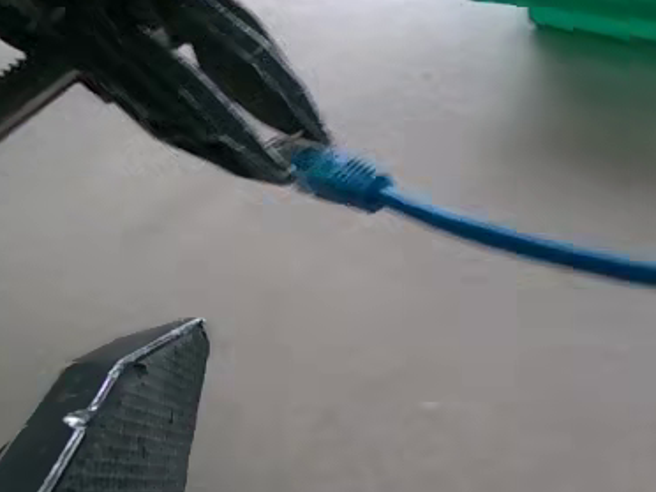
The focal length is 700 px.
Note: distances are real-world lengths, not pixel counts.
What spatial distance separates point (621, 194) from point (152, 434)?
6.42 inches

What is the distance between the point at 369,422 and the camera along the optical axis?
6.70 inches

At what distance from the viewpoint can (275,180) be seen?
0.179 meters

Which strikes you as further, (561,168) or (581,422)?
(561,168)

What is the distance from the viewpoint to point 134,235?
0.235 meters

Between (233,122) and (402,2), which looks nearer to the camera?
(233,122)

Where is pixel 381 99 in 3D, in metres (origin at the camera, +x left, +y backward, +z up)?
(-0.020, -0.258, 0.054)

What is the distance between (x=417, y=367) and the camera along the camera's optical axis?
0.582ft

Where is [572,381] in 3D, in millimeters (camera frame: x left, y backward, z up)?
(-59, -163, -33)

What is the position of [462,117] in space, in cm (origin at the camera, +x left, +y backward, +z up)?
(-4.8, -24.2, 4.5)

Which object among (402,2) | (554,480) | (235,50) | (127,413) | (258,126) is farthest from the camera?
(402,2)

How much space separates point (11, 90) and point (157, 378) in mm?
140

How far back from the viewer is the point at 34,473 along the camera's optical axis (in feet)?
0.212

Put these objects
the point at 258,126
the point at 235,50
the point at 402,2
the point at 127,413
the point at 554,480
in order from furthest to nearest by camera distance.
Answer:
the point at 402,2 > the point at 258,126 > the point at 235,50 > the point at 554,480 > the point at 127,413

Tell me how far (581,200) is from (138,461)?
16.1 cm

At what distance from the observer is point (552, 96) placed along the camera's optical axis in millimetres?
240

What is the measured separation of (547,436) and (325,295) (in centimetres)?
7.3

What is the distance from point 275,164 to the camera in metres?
0.176

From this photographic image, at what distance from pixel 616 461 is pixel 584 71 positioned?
151 millimetres

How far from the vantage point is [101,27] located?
185 millimetres

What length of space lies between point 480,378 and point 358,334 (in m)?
0.035

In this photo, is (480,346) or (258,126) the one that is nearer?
(480,346)

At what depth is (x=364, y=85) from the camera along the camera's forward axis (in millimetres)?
267
